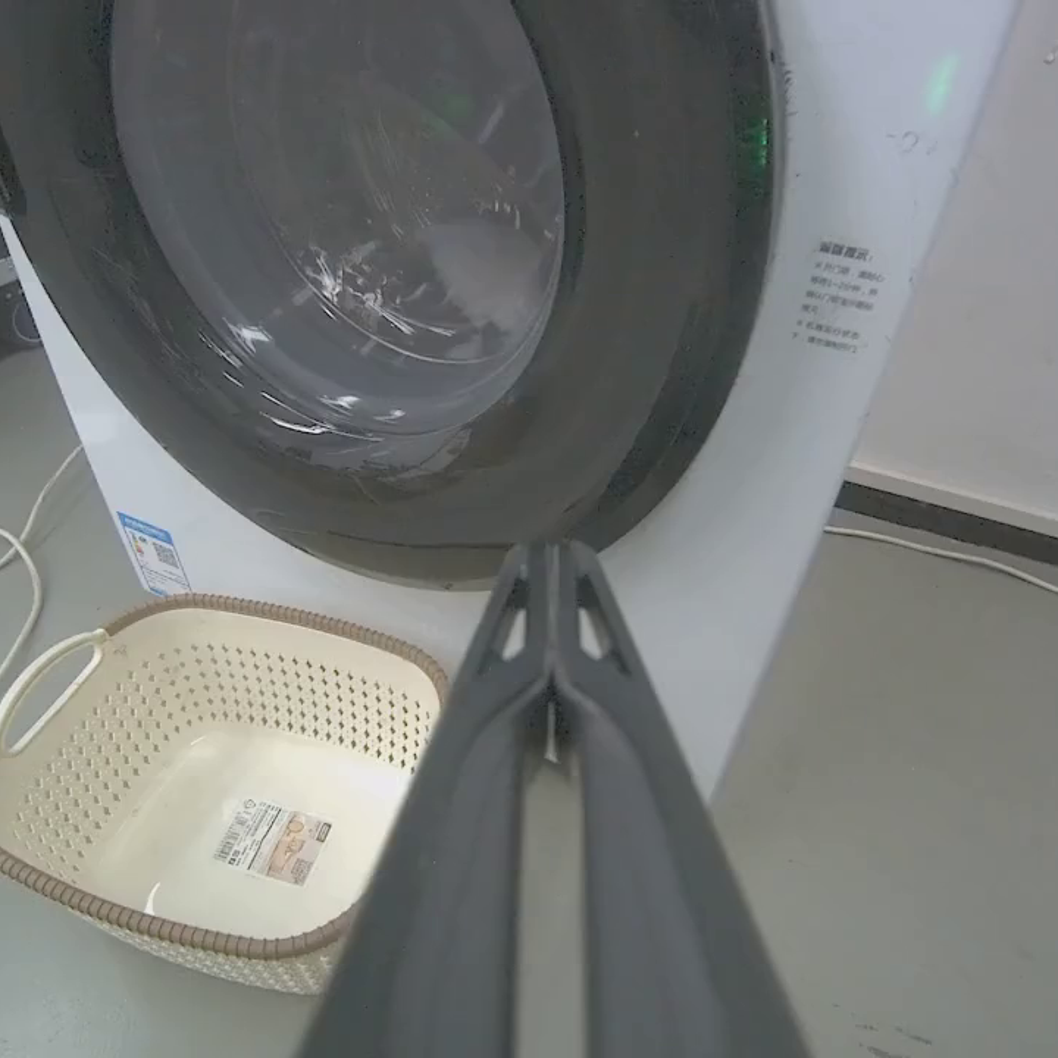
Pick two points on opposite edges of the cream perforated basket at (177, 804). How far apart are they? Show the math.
Real span ~ 25.5 cm
Edges: (122, 938), (262, 605)
Span in the image = sqrt((262 - 122)**2 + (938 - 605)**2) = 361 px
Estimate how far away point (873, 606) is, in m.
0.83
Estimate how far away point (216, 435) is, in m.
0.50
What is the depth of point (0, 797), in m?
0.47
